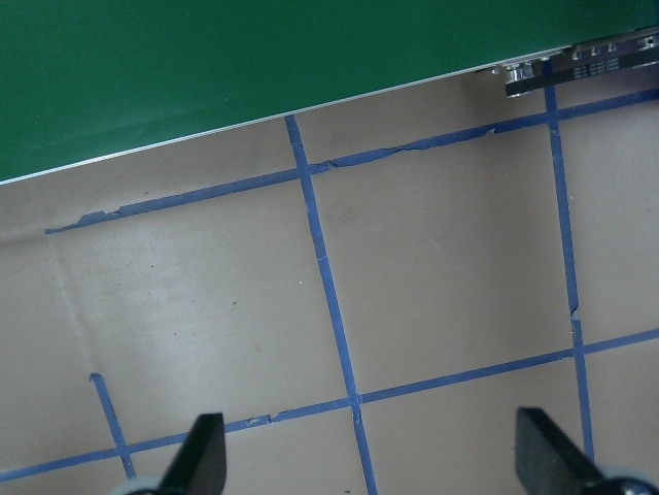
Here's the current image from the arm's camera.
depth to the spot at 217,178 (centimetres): 44.5
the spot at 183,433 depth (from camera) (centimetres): 49.5
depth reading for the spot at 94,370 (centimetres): 47.7
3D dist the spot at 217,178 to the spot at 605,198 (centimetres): 37.3
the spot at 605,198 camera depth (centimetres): 46.4
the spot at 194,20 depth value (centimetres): 35.1
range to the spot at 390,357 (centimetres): 48.8
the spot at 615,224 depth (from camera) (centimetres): 46.9
